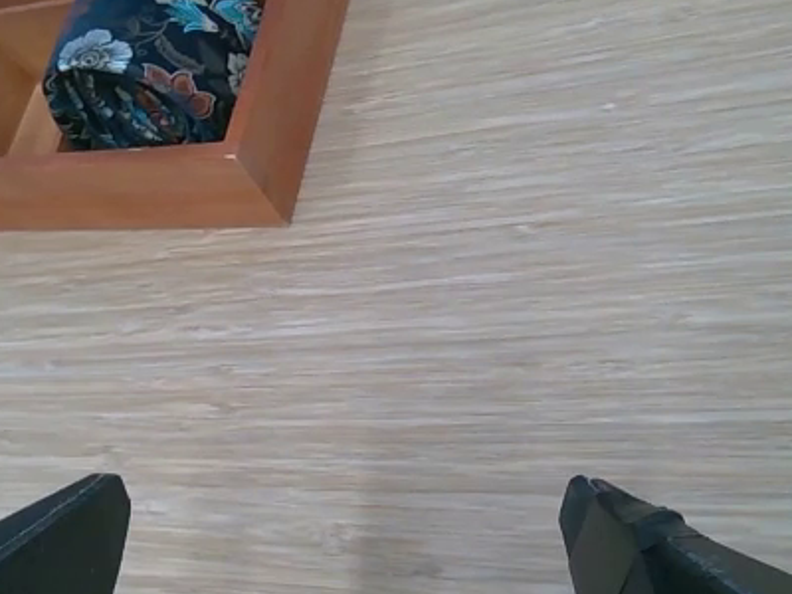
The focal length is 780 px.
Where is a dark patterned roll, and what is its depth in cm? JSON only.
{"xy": [147, 68], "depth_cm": 27.4}
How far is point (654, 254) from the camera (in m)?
0.26
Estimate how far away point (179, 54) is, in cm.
28.0
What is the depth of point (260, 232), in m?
0.32
